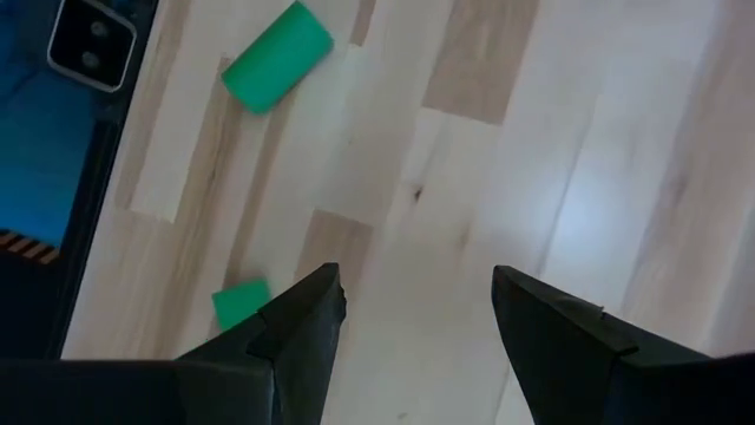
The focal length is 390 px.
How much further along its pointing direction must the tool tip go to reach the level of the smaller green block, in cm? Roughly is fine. Approx. 9 cm.
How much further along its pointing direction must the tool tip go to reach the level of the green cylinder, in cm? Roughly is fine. Approx. 13 cm.
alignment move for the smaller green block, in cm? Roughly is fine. Shift it 9 cm left and 7 cm down.
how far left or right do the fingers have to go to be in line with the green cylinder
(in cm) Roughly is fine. Close to 7 cm left.
